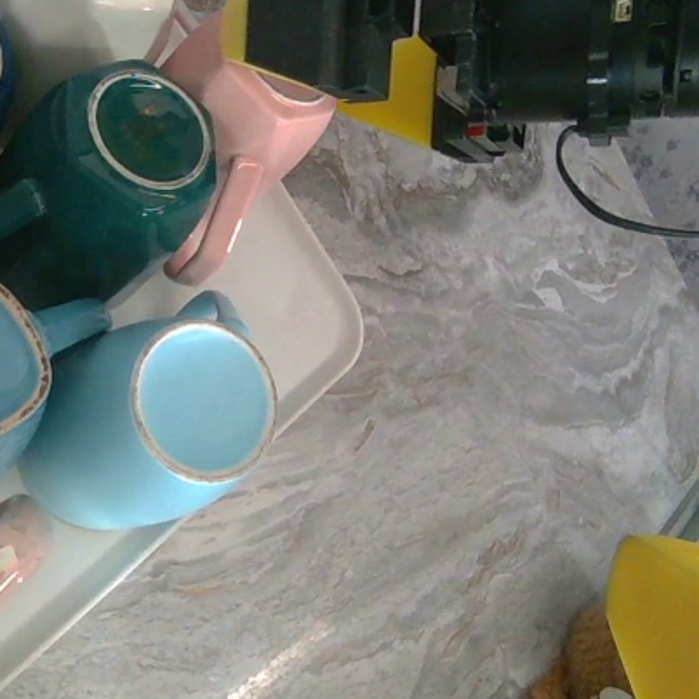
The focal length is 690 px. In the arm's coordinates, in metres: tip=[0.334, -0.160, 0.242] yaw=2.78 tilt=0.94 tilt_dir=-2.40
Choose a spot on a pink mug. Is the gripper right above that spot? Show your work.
Pink mug: pixel (270, 120)
Where the gripper would land: (33, 572)
Error right in the image ≈ 0.074 m
Error up in the image ≈ 0.177 m
Image right, in the arm's axes = (cos(yaw), sin(yaw)) = (cos(2.78), sin(2.78)) = (-0.935, 0.354)
Image up, in the arm's axes = (-sin(yaw), cos(yaw)) = (-0.354, -0.935)
Move = error right * image right + error up * image up = 0.074 * (-0.935, 0.354) + 0.177 * (-0.354, -0.935) = (-0.132, -0.139) m
Target = tip + move = (0.334, -0.160) + (-0.132, -0.139) = (0.202, -0.299) m
Distance to move = sqrt((-0.132)^2 + (-0.139)^2) = 0.192 m
Lined up (within 0.02 m)? 0.192 >= 0.02, so no
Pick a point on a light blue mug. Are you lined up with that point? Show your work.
Light blue mug: pixel (157, 421)
Where the gripper would land: (33, 572)
Error right in the image ≈ 0.032 m
Error up in the image ≈ 0.047 m
Image right, in the arm's axes = (cos(yaw), sin(yaw)) = (cos(2.78), sin(2.78)) = (-0.935, 0.354)
Image up, in the arm's axes = (-sin(yaw), cos(yaw)) = (-0.354, -0.935)
Move = error right * image right + error up * image up = 0.032 * (-0.935, 0.354) + 0.047 * (-0.354, -0.935) = (-0.047, -0.033) m
Target = tip + move = (0.334, -0.160) + (-0.047, -0.033) = (0.287, -0.193) m
Distance to move = sqrt((-0.047)^2 + (-0.033)^2) = 0.057 m
Lined up (within 0.02 m)? 0.057 >= 0.02, so no
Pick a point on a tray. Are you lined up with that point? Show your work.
Tray: pixel (301, 312)
Where the gripper would land: (33, 572)
Error right in the image ≈ 0.160 m
Error up in the image ≈ 0.144 m
Image right, in the arm's axes = (cos(yaw), sin(yaw)) = (cos(2.78), sin(2.78)) = (-0.935, 0.354)
Image up, in the arm's axes = (-sin(yaw), cos(yaw)) = (-0.354, -0.935)
Move = error right * image right + error up * image up = 0.160 * (-0.935, 0.354) + 0.144 * (-0.354, -0.935) = (-0.201, -0.078) m
Target = tip + move = (0.334, -0.160) + (-0.201, -0.078) = (0.133, -0.238) m
Distance to move = sqrt((-0.201)^2 + (-0.078)^2) = 0.216 m
Lined up (within 0.02 m)? 0.216 >= 0.02, so no
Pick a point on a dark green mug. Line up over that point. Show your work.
Dark green mug: pixel (99, 186)
Where the gripper would land: (33, 572)
Error right in the image ≈ 0.005 m
Error up in the image ≈ 0.123 m
Image right, in the arm's axes = (cos(yaw), sin(yaw)) = (cos(2.78), sin(2.78)) = (-0.935, 0.354)
Image up, in the arm's axes = (-sin(yaw), cos(yaw)) = (-0.354, -0.935)
Move = error right * image right + error up * image up = 0.005 * (-0.935, 0.354) + 0.123 * (-0.354, -0.935) = (-0.048, -0.113) m
Target = tip + move = (0.334, -0.160) + (-0.048, -0.113) = (0.286, -0.273) m
Distance to move = sqrt((-0.048)^2 + (-0.113)^2) = 0.123 m
Lined up before the move (within 0.02 m)? 0.123 >= 0.02, so no
